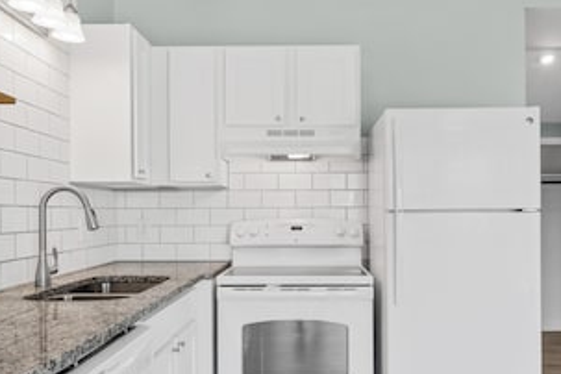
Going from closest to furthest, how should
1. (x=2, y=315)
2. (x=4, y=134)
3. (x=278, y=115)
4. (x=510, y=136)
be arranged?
(x=2, y=315)
(x=4, y=134)
(x=510, y=136)
(x=278, y=115)

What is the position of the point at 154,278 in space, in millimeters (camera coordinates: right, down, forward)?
(-576, 425, 2668)

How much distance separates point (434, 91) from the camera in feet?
11.7

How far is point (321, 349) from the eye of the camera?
278cm

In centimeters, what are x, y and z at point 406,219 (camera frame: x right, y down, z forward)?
(60, 16, 271)

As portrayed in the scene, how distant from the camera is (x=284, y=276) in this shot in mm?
2844

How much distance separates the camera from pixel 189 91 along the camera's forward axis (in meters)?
3.28

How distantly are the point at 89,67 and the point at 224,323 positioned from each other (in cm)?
145

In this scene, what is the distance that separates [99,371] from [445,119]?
199 centimetres

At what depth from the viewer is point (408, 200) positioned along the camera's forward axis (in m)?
2.71

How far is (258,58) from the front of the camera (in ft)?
10.7

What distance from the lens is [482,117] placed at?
8.92 ft

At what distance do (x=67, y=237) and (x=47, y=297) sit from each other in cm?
66

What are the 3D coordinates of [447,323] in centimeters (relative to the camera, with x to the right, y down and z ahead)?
(79, 65, 268)

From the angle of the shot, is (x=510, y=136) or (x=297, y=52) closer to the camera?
(x=510, y=136)

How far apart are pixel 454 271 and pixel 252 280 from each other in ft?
3.17

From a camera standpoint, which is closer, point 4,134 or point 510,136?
point 4,134

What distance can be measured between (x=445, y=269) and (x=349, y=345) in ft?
1.93

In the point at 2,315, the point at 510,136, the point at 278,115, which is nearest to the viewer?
the point at 2,315

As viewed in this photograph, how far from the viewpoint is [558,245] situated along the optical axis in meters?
5.52

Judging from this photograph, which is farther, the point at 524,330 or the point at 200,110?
the point at 200,110

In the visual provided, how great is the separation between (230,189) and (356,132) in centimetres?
87

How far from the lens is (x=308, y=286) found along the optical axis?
279cm
